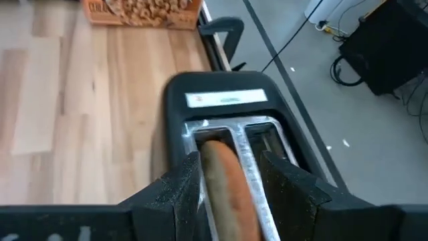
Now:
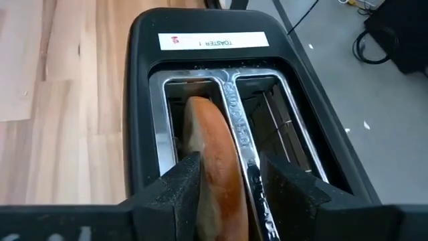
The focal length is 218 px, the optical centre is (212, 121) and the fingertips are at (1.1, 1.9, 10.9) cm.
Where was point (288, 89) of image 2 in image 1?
[280, 130]
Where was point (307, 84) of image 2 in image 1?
[294, 125]
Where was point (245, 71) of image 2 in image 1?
[250, 120]
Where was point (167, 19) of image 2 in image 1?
[191, 82]
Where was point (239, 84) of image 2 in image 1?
[246, 130]
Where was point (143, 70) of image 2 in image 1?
[177, 123]
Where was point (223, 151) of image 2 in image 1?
[236, 181]
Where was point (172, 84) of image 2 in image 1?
[198, 132]
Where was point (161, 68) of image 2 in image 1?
[188, 120]
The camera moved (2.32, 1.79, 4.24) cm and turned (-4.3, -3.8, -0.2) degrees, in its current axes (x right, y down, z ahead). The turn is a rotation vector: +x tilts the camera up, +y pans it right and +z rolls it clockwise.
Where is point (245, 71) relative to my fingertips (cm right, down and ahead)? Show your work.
Match in image 1: (250, 120)
Lens distortion: small
Without the rotation = (250, 120) rotated by (4.3, 3.8, 0.2) degrees = (265, 104)
Parallax in y = 104 - 71 = 33 px
Pixels from centre = 104 - 121 = -17 px
Depth = (focal length · move down - pixels from centre · move ahead) / parallax = (218 · 1.79 - (-17) · 4.24) / 33 = (390.22 - (-72.08)) / 33 = 462.3 / 33 = 14.0 cm
Right of the camera = (x - centre x) · depth / focal length = (245 - 212) · 14.0 / 218 = 2.1 cm
Down from the camera = (y - centre y) · depth / focal length = (71 - 121) · 14.0 / 218 = -3.2 cm
Offset = (right, down, depth) - fingertips = (2.1, -3.2, 14.0) - (1.1, 1.9, 10.9) = (1.0, -5.1, 3.1) cm
Would the fingertips close on that exact spot? no
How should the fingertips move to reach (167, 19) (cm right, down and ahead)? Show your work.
Match in image 1: (191, 82)
Lens distortion: small
Without the rotation = (191, 82) rotated by (4.3, 3.8, 0.2) degrees = (205, 65)
Parallax in y = 65 - 19 = 46 px
Pixels from centre = 65 - 121 = -56 px
Depth = (focal length · move down - pixels from centre · move ahead) / parallax = (218 · 1.79 - (-56) · 4.24) / 46 = (390.22 - (-237.44)) / 46 = 627.66 / 46 = 13.6 cm
Right of the camera = (x - centre x) · depth / focal length = (167 - 212) · 13.6 / 218 = -2.8 cm
Down from the camera = (y - centre y) · depth / focal length = (19 - 121) · 13.6 / 218 = -6.4 cm
Offset = (right, down, depth) - fingertips = (-2.8, -6.4, 13.6) - (1.1, 1.9, 10.9) = (-3.9, -8.3, 2.7) cm
Would the fingertips close on that exact spot? no
